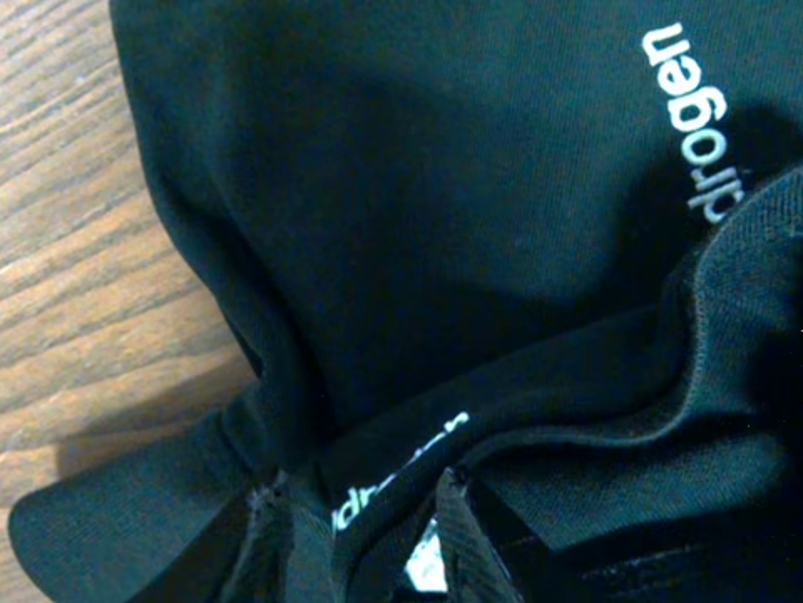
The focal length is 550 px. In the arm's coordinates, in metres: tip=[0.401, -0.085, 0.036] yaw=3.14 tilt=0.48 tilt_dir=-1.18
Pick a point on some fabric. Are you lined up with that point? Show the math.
Fabric: at (526, 210)
Going straight down, the gripper lands at: (381, 459)
Gap right in the image ≈ 0.031 m
Gap up in the image ≈ 0.055 m
Image right, in the arm's axes = (cos(yaw), sin(yaw)) = (cos(3.14), sin(3.14)) = (-1.000, 0.002)
Image up, in the arm's axes = (-sin(yaw), cos(yaw)) = (-0.002, -1.000)
Move = gap right × image right + gap up × image up = 0.031 × (-1.000, 0.002) + 0.055 × (-0.002, -1.000) = (-0.031, -0.055) m
Goal = tip + move = (0.401, -0.085) + (-0.031, -0.055) = (0.370, -0.140) m
Length of the move = √((-0.031)² + (-0.055)²) = 0.063 m
Lined up (within 0.02 m)? 0.063 ≥ 0.02, so no
